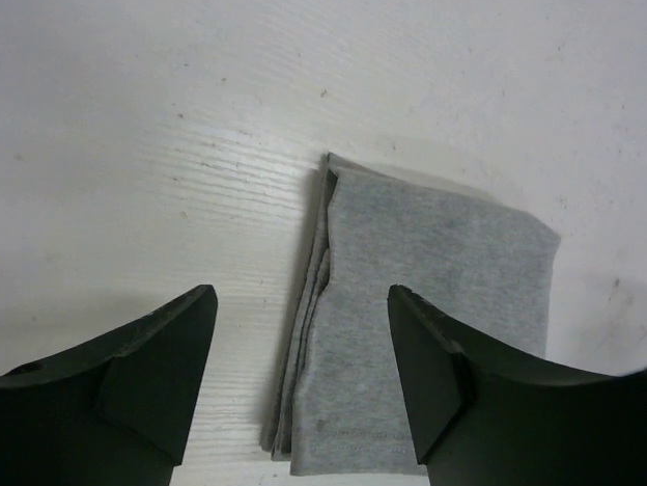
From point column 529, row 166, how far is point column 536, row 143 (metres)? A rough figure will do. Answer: 0.02
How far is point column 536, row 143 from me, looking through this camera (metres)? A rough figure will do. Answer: 0.31
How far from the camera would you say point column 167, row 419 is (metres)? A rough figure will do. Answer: 0.10
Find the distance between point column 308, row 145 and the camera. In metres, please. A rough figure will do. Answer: 0.22
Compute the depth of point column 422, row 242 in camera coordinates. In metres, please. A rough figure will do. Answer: 0.23
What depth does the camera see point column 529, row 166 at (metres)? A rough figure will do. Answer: 0.31
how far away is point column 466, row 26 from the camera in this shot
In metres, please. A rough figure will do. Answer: 0.27
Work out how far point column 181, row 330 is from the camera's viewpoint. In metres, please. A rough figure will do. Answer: 0.11
